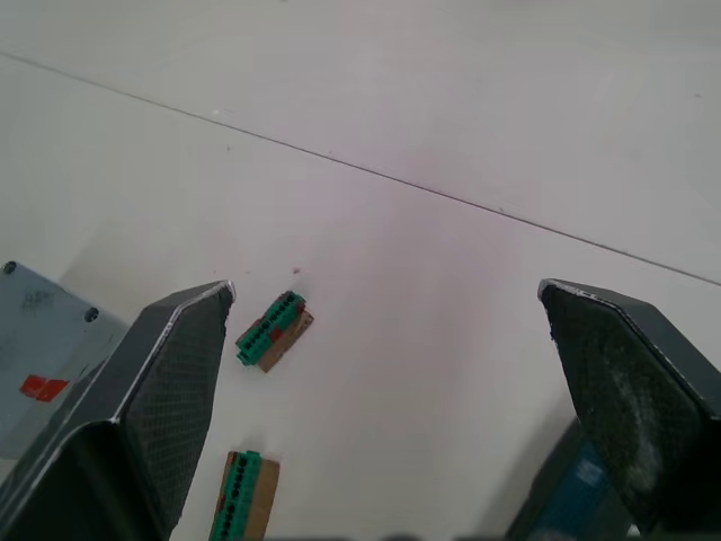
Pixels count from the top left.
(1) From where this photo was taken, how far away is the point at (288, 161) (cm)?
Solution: 30.6 cm
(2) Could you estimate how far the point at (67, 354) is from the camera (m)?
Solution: 0.197 m
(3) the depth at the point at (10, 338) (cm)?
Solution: 20.1 cm
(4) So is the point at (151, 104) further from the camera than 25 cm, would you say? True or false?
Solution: true
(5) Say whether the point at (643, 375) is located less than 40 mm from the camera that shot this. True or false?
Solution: false
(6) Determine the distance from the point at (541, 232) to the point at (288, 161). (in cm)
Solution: 17.2 cm
